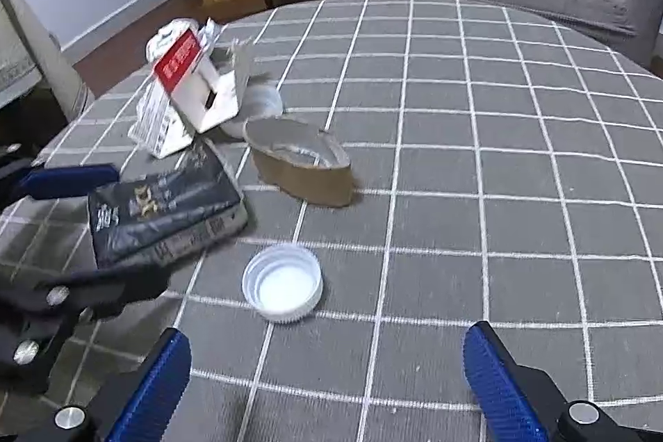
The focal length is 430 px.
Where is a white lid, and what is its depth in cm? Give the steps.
Pixel: (283, 282)
Edges: (241, 283), (323, 283)
Apparent size = 323 − 241 = 82 px
True size ≈ 3.3 cm
Distance = focal length × true size ÷ apparent size = 430 × 3.3 ÷ 82 = 17.3 cm
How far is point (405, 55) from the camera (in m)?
0.278
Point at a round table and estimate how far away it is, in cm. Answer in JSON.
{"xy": [536, 162], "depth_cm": 19.7}
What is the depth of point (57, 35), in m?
1.628
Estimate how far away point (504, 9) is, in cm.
31.6
